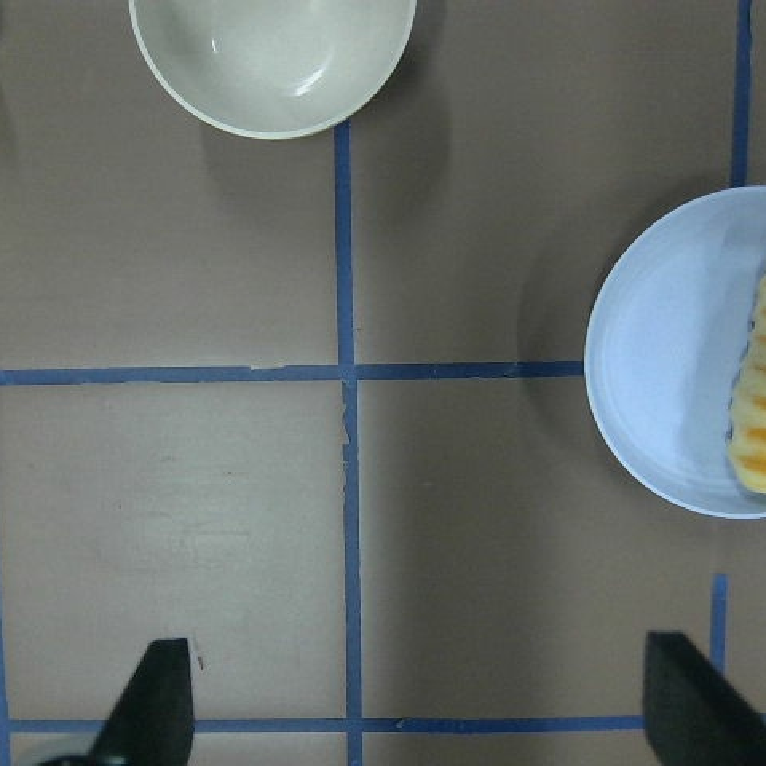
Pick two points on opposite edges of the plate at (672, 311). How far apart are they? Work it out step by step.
True size ≈ 19.7 cm
Edges: (722, 192), (722, 516)
Apparent size = 516 − 192 = 324 px
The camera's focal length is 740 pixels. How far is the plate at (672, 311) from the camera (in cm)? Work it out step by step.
Depth = focal length × true size ÷ apparent size = 740 × 19.7 ÷ 324 = 45.0 cm
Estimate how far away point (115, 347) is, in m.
0.472
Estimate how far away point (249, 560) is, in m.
0.485
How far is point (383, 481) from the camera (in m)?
0.478
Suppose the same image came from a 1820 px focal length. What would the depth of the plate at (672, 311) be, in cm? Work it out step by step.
Depth = focal length × true size ÷ apparent size = 1820 × 19.7 ÷ 324 = 110.7 cm
